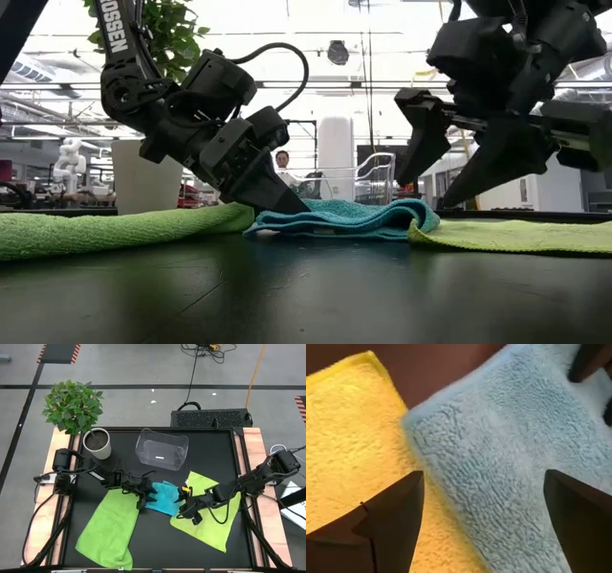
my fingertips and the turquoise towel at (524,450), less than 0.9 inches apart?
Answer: no
